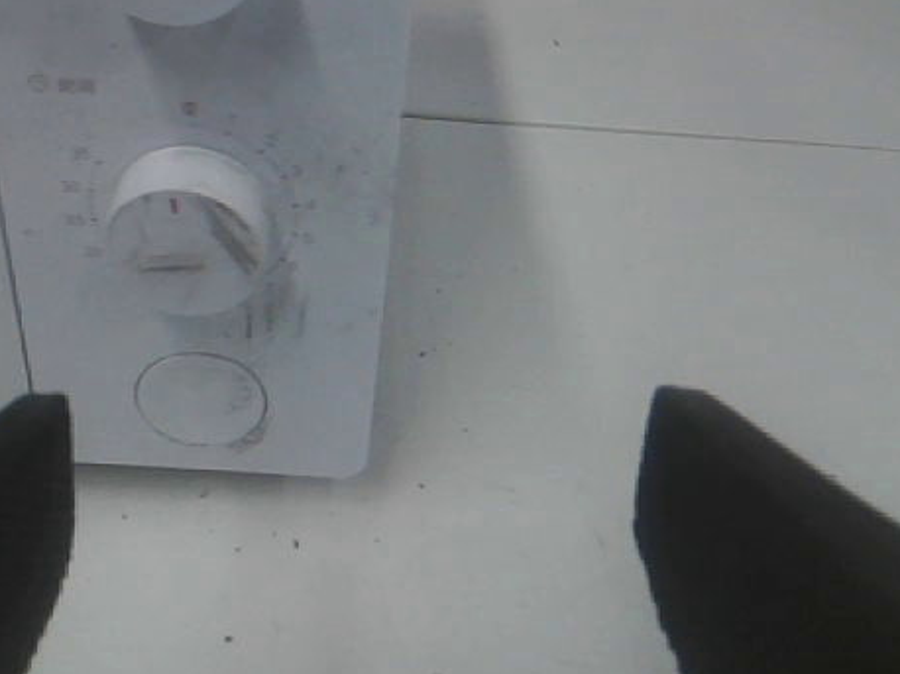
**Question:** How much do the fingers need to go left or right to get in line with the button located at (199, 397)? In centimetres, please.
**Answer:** left: 4.0 centimetres

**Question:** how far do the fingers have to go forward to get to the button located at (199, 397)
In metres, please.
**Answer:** 0.131 metres

